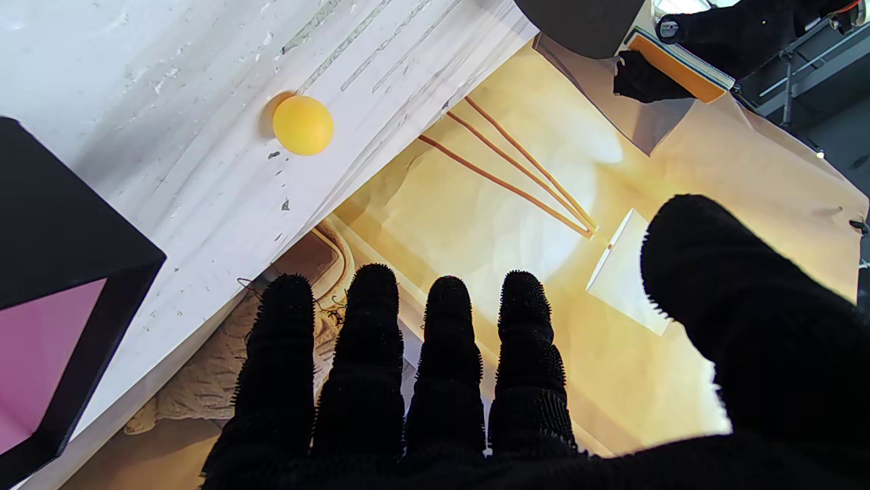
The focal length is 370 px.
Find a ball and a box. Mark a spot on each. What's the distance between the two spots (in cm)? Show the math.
Ball: at (302, 125), depth ≈ 24.5 cm
Box: at (62, 285), depth ≈ 9.6 cm
Difference in the image plane ≈ 9.0 cm
Depth difference = 24.5 - 9.6 = 14.9 cm
Total distance = sqrt(difference in the image plane^2 + depth difference^2) = sqrt(9.0^2 + 14.9^2) = 17.4 cm
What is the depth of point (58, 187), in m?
0.116
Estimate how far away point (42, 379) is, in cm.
14.6
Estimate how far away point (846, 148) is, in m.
4.015
